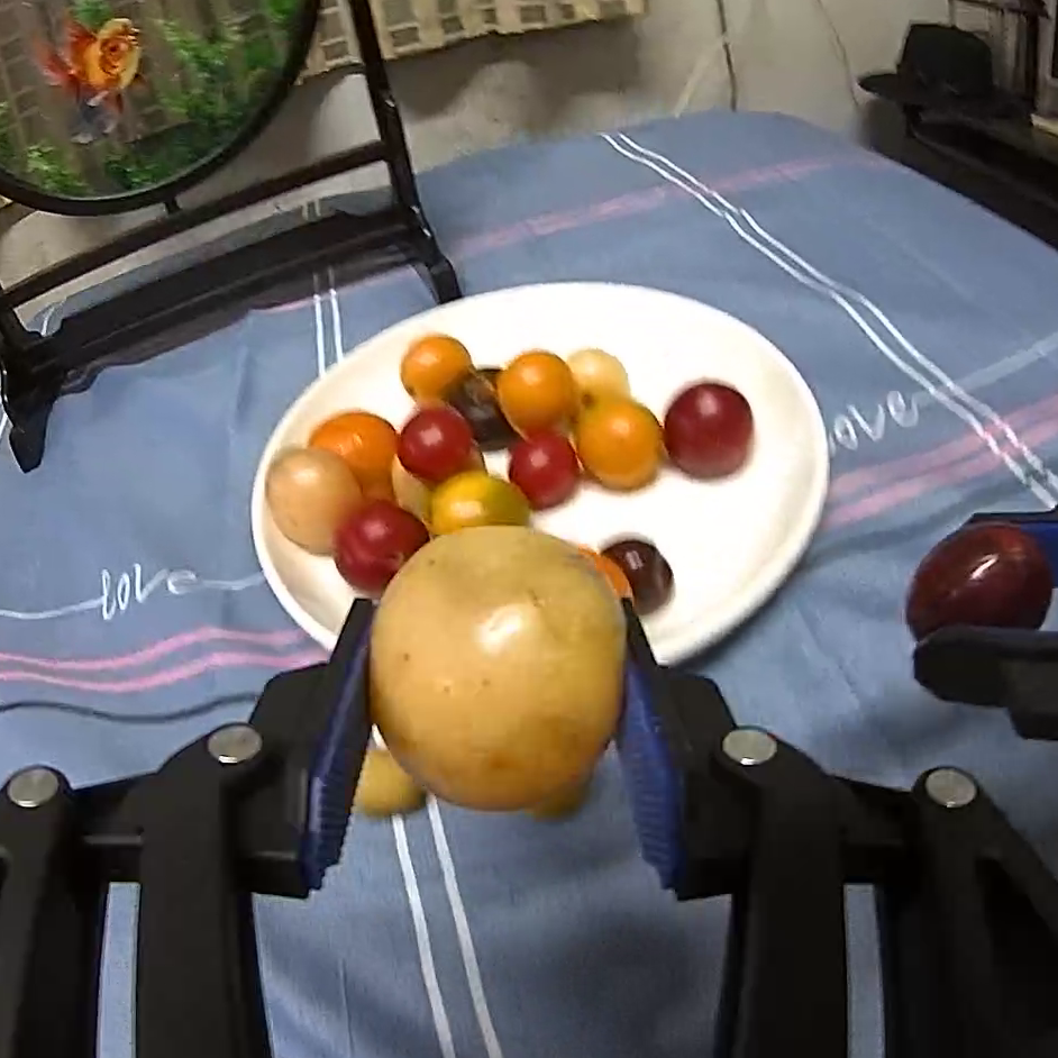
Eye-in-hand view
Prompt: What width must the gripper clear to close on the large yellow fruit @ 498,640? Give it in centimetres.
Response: 3.8 centimetres

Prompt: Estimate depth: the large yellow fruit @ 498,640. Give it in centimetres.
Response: 9.2 centimetres

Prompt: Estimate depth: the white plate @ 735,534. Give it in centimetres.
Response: 26.8 centimetres

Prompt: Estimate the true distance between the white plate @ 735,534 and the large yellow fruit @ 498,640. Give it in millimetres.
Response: 203 millimetres

